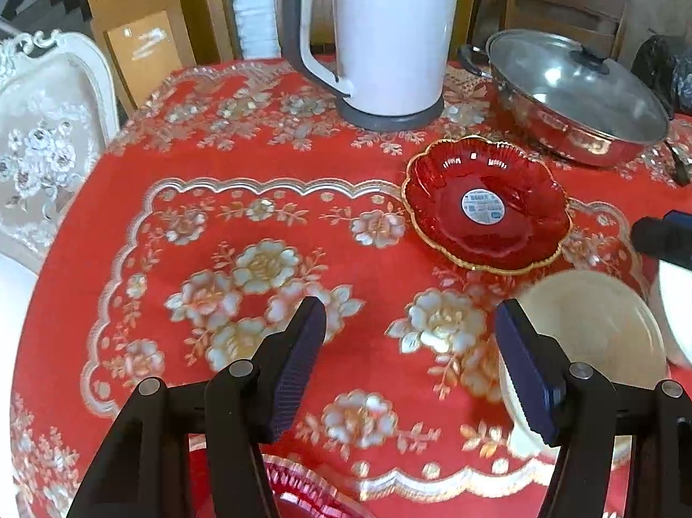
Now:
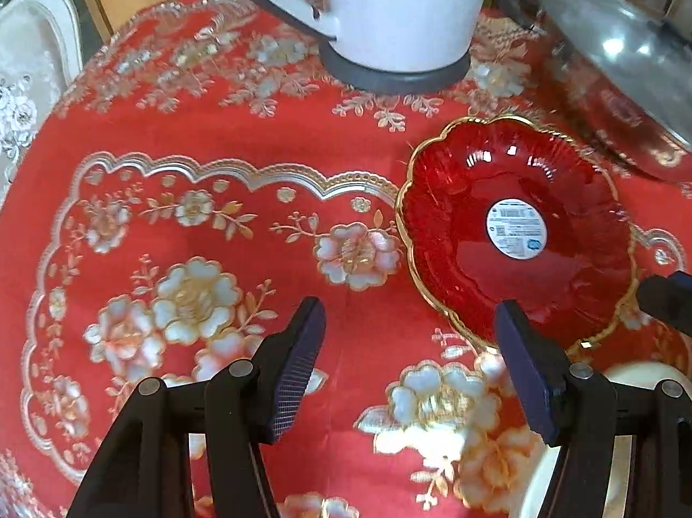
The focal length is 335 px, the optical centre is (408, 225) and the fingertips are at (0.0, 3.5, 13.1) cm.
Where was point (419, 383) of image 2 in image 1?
[427, 303]
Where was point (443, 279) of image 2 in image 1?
[438, 236]
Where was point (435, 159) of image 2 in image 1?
[423, 166]
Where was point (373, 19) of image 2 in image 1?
[374, 78]
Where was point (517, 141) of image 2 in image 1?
[477, 150]
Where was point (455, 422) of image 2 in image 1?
[455, 327]
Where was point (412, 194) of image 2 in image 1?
[410, 188]
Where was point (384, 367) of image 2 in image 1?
[402, 293]
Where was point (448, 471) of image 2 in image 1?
[454, 364]
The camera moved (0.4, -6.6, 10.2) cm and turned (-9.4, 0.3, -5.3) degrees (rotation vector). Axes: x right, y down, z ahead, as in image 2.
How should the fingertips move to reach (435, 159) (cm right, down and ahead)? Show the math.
In image 1: (423, 166)
Lens distortion: small
Corrected for the turn = (423, 166) rotated by (9.4, -0.3, 5.3) degrees = (430, 109)
Disparity in y = 109 - 159 = -50 px
Pixels from centre = 109 - 225 = -116 px
Depth = (focal length * move down - pixels from centre * move ahead) / disparity = (335 * (-6.6) - (-116) * 10.2) / (-50) = (-2211 - (-1183.2)) / (-50) = -1027.8 / (-50) = 20.6 cm
Right of the camera = (x - centre x) * depth / focal length = (435 - 408) * 20.6 / 335 = 1.7 cm
Down from the camera = (y - centre y) * depth / focal length = (159 - 225) * 20.6 / 335 = -4.1 cm
From the fingertips = (right, down, depth) - fingertips = (1.7, -4.1, 20.6) - (0.0, 3.5, 13.1) = (1.7, -7.6, 7.5) cm
Would the fingertips close on that exact spot? no
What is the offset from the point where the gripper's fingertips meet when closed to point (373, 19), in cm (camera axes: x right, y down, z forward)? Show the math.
In image 1: (374, 78)
Lens distortion: too large to triangulate
Depth: about 20.2 cm
Right of the camera: about -2.5 cm
Down from the camera: about -14.5 cm
From the fingertips = (right, down, depth) - fingertips = (-2.5, -14.5, 20.2) - (0.0, 3.5, 13.1) = (-2.5, -18.0, 7.1) cm
Would the fingertips close on that exact spot? no
